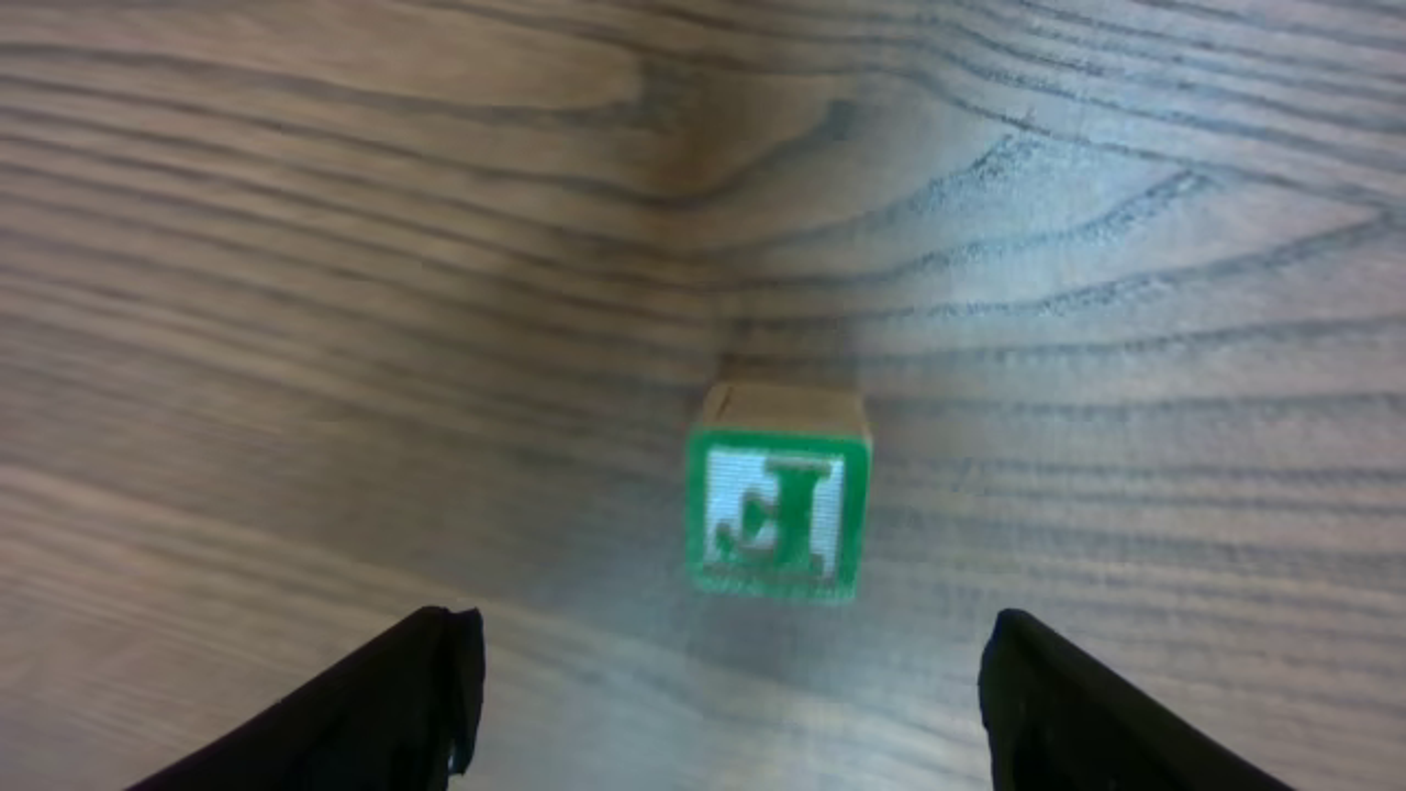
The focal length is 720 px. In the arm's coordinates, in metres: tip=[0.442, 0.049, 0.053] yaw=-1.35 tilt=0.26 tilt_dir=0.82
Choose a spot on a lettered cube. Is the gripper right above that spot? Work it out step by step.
Lettered cube: pixel (778, 442)
Going straight down, the gripper lands at: (730, 530)
Gap right in the picture ≈ 0.008 m
Gap up in the picture ≈ 0.018 m
Picture right, in the arm's axes = (cos(yaw), sin(yaw)) = (cos(-1.35), sin(-1.35)) = (0.219, -0.976)
Picture up, in the arm's axes = (-sin(yaw), cos(yaw)) = (0.976, 0.219)
Move = gap right · picture right + gap up · picture up = 0.008 · (0.219, -0.976) + 0.018 · (0.976, 0.219) = (0.019, -0.004) m
Target = tip + move = (0.442, 0.049) + (0.019, -0.004) = (0.461, 0.045) m
Distance to move = √(0.019² + (-0.004)²) = 0.019 m
Lined up (within 0.02 m)? 0.019 < 0.02, so yes
